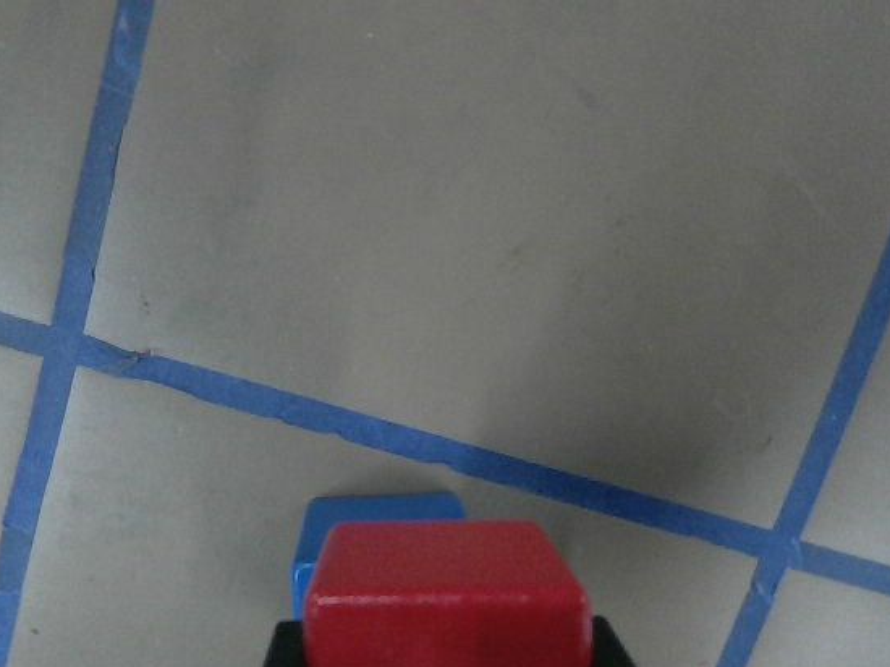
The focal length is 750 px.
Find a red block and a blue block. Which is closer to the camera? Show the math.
Red block: pixel (450, 630), depth ≈ 13.0 cm
Blue block: pixel (327, 510), depth ≈ 23.0 cm
Compare the depths: 13.0 < 23.0
Closer to the camera: red block
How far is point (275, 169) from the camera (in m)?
0.220
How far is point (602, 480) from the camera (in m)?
0.240
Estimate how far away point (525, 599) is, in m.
0.130
